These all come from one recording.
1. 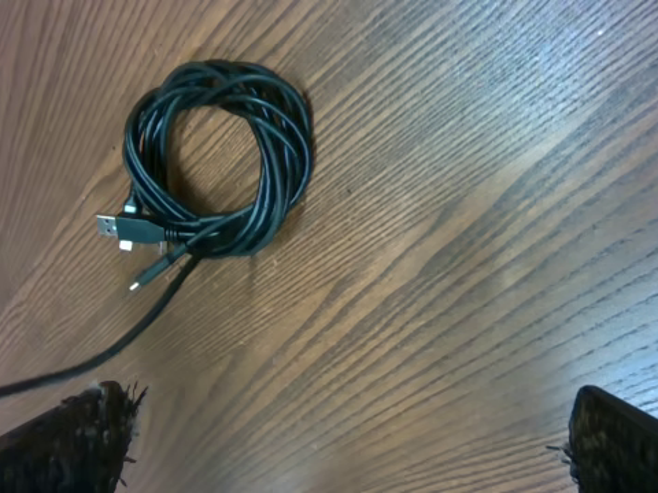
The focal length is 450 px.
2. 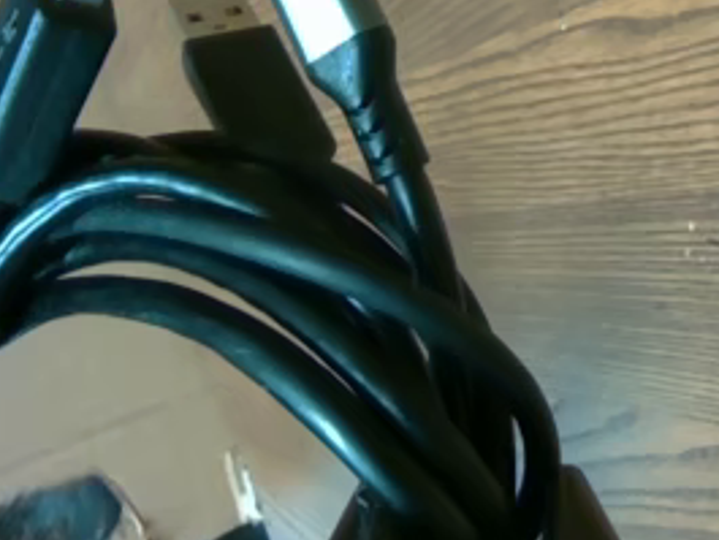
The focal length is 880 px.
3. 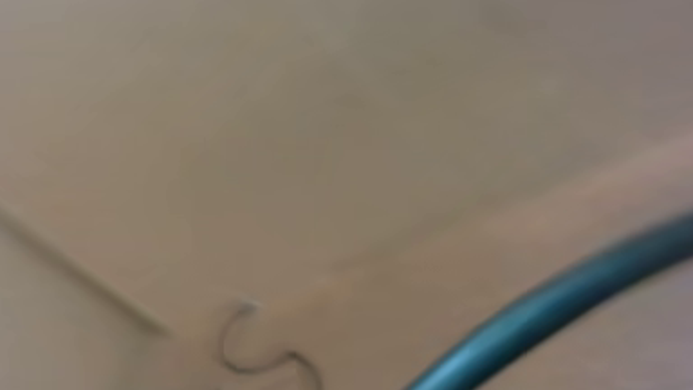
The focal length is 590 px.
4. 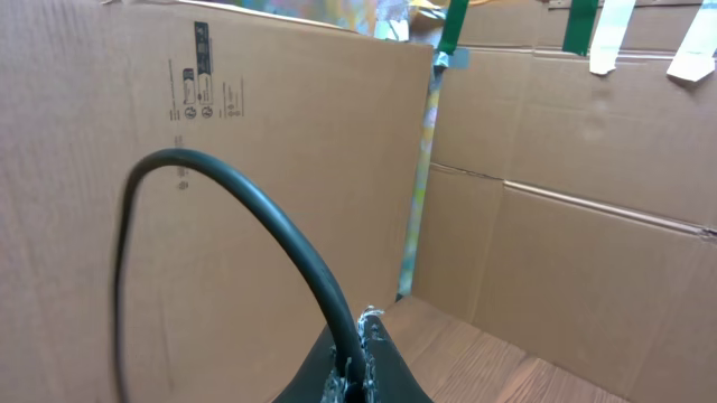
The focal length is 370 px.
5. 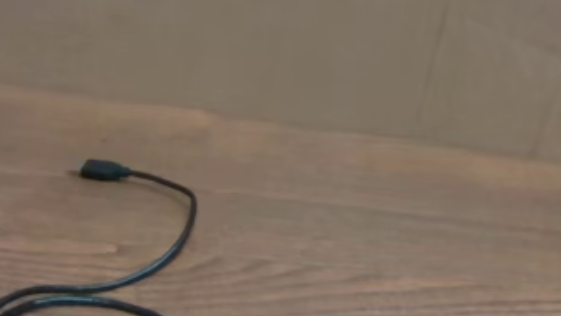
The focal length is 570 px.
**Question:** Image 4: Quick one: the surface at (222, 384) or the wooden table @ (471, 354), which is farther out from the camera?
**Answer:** Farther: the wooden table @ (471, 354)

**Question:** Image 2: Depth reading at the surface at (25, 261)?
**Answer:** It's roughly 10.7 cm from the lens.

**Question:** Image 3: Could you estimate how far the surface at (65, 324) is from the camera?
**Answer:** Estimated at 100.1 cm.

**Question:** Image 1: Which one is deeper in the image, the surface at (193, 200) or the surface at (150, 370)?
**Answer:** The surface at (150, 370), it's more distant.

